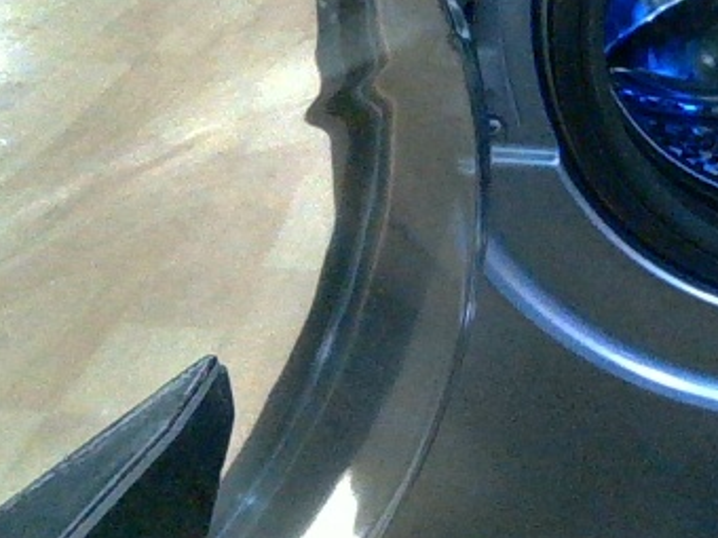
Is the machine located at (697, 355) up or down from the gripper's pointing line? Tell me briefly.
It's down.
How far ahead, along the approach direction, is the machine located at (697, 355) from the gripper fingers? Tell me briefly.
Around 335 mm to go.
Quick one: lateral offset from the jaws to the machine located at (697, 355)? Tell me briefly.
Something like 120 mm right.
